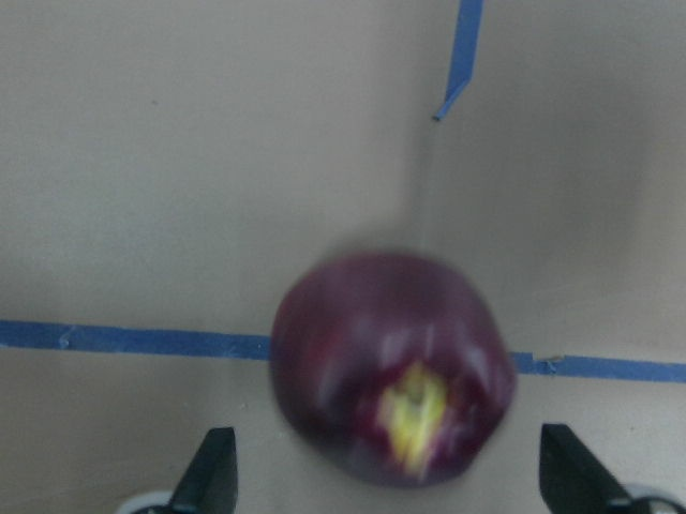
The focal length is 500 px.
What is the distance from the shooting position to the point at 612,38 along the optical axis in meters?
0.215

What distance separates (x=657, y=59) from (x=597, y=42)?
1.24 inches

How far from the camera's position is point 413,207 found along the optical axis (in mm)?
206

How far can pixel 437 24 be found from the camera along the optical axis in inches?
7.85

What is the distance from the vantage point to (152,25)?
17.9 centimetres

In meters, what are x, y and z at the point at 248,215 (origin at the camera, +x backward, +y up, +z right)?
(-0.194, 0.016, -0.039)

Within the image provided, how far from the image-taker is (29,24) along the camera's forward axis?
0.171 meters

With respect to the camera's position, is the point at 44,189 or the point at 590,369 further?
the point at 590,369

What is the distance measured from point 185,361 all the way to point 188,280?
0.033m

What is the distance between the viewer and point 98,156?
0.181m

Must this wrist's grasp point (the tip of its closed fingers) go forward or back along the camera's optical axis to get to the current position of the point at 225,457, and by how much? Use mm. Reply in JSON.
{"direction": "back", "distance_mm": 26}

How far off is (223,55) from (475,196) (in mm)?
115

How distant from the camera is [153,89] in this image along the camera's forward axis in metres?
0.182

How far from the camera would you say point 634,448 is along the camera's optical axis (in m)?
0.243

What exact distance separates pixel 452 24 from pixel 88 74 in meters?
0.140

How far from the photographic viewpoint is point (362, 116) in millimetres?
198

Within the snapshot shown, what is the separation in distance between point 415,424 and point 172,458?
99mm

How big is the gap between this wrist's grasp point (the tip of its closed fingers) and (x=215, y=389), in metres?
0.076

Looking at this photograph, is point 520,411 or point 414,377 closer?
point 414,377

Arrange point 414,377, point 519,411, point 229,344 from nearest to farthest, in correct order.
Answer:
point 414,377 → point 229,344 → point 519,411

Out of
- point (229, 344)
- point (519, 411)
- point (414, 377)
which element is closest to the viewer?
point (414, 377)

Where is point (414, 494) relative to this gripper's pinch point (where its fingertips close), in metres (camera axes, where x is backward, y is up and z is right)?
(-0.062, -0.048, 0.018)

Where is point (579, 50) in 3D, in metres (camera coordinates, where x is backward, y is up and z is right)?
(-0.213, 0.089, 0.100)

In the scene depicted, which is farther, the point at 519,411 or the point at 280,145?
the point at 519,411

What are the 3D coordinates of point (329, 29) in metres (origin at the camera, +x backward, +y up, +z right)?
(-0.191, 0.088, -0.007)

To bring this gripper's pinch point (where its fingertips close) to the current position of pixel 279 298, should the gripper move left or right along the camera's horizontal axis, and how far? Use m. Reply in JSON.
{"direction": "left", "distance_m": 0.039}

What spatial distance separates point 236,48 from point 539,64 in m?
0.126
